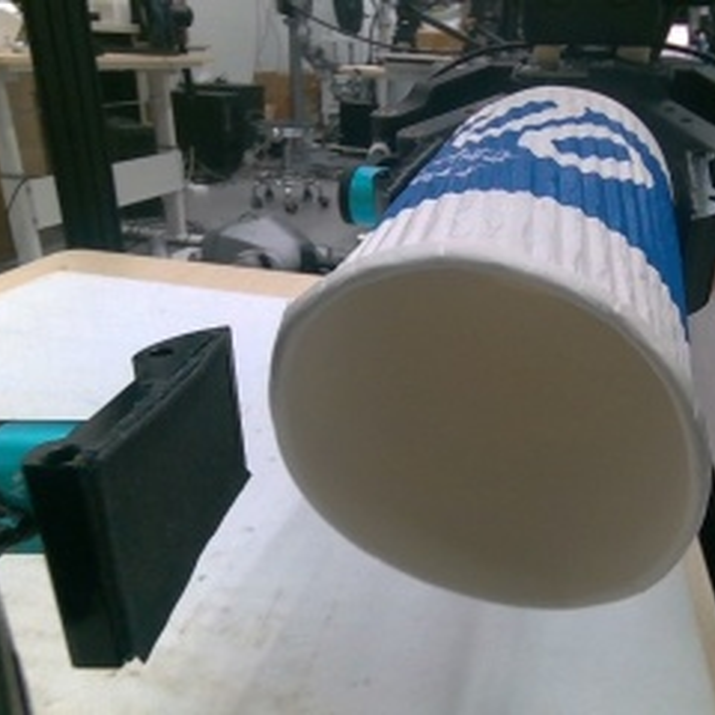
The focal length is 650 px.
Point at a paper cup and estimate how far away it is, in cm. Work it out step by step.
Position in the image: (481, 406)
Edges: (272, 387), (682, 330)
Size in pixels = √((682 − 272)² + (387 − 330)²) = 414 px
True size ≈ 6.0 cm
Depth = focal length × true size / size in pixels = 650 × 6.0 / 414 = 9.4 cm
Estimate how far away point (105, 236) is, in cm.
131.3
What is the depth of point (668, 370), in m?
0.08
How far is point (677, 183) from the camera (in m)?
0.14
